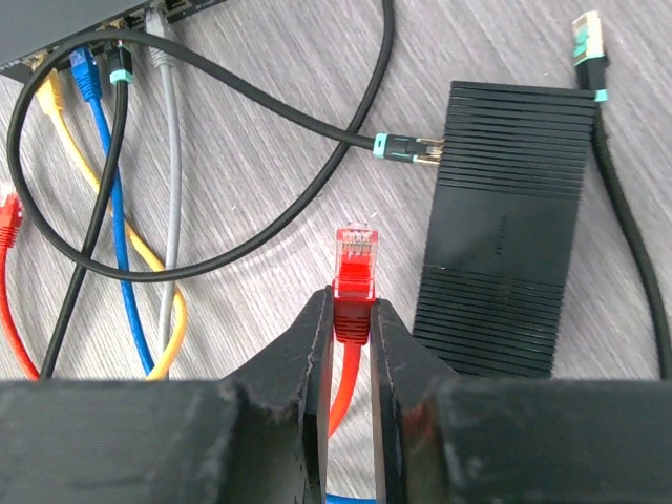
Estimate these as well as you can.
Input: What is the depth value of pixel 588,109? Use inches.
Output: 7.7
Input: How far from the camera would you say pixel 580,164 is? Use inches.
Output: 7.7
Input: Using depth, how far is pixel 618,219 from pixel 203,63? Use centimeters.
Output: 22.6
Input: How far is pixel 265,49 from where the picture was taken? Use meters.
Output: 0.273
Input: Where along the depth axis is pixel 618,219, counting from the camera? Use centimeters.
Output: 21.4
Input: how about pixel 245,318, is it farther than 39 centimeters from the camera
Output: no
